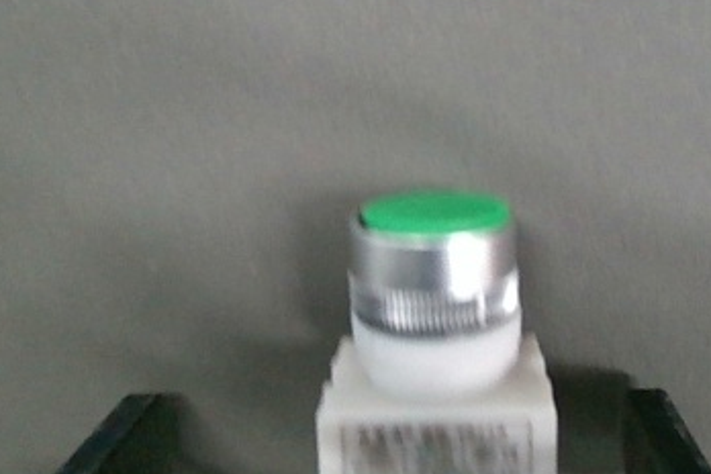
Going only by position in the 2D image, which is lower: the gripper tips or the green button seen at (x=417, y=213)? the gripper tips
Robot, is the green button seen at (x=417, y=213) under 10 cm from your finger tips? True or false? true
